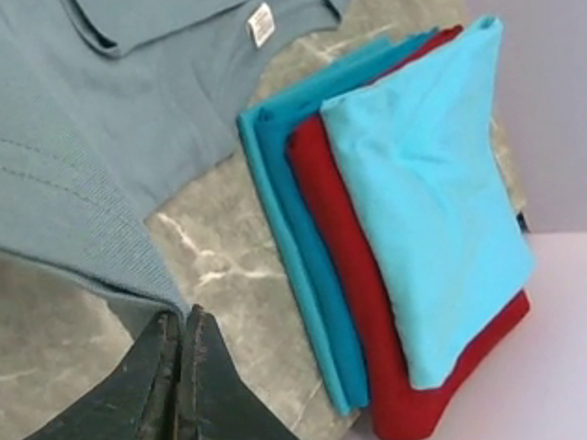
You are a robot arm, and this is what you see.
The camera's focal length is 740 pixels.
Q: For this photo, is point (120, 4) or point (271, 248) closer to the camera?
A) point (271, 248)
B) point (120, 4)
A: B
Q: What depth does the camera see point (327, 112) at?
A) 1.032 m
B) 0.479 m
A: B
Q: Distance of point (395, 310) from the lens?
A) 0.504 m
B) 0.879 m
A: A
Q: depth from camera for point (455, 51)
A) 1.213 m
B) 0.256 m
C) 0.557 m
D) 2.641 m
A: C
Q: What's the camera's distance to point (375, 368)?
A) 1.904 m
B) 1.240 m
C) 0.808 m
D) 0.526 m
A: D
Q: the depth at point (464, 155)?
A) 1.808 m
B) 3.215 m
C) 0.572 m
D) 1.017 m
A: C
